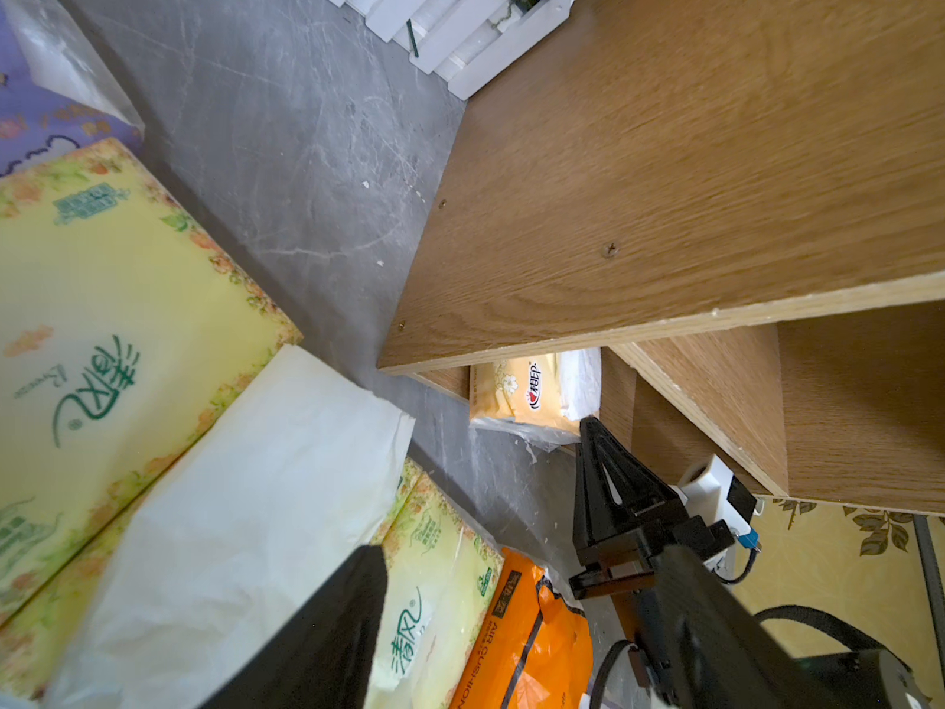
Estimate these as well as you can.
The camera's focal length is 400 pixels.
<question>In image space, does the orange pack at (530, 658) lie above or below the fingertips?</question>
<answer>below</answer>
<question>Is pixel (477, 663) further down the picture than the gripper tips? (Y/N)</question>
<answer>Y</answer>
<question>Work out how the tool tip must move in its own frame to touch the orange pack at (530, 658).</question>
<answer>right: 0.3 inches / down: 6.6 inches / forward: 2.6 inches</answer>
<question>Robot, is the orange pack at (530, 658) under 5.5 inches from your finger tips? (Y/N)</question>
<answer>N</answer>
